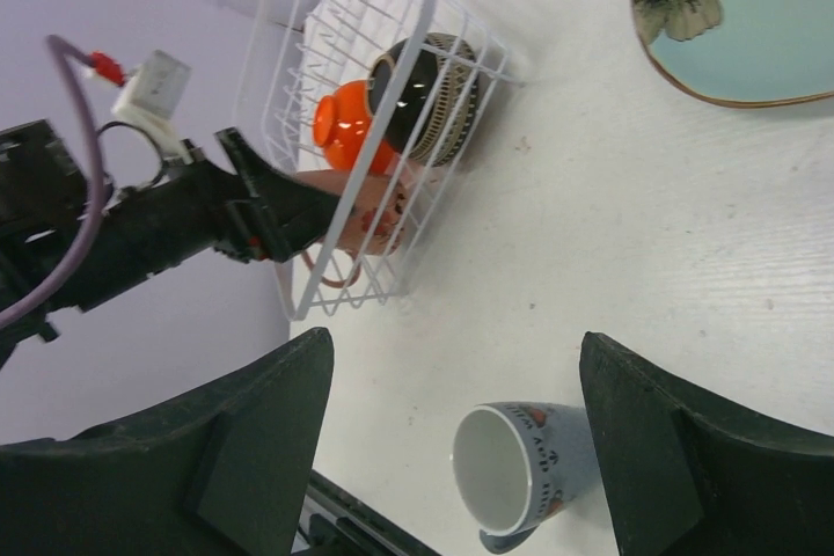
<question>hmm, the mug at pixel (528, 452)... left of my hand or right?</question>
<answer>Should be right.</answer>
<question>How far must I push the gripper forward so the fingertips line up with the mug at pixel (528, 452)?</question>
<answer>The mug at pixel (528, 452) is 1.4 centimetres ahead.</answer>
<question>How far is the orange bowl at pixel (341, 121) laterally from where the fingertips are?</question>
<answer>11.9 centimetres left to line up with the orange bowl at pixel (341, 121).</answer>
<question>The orange bowl at pixel (341, 121): how far in front of the fingers, along the direction the hand points?</question>
<answer>Something like 35.4 centimetres.</answer>
